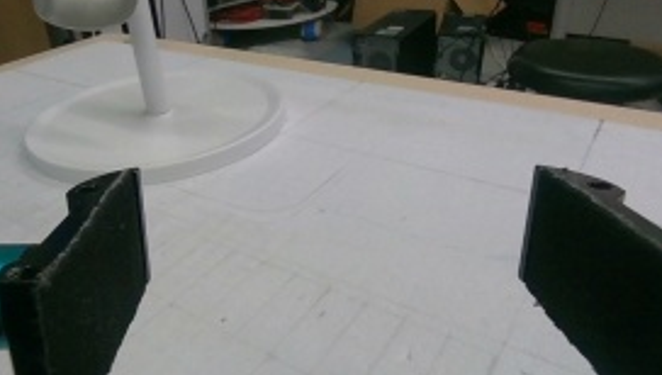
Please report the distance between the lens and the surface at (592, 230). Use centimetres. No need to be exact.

9

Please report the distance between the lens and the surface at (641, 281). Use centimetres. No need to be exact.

8

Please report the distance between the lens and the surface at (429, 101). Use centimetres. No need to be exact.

45

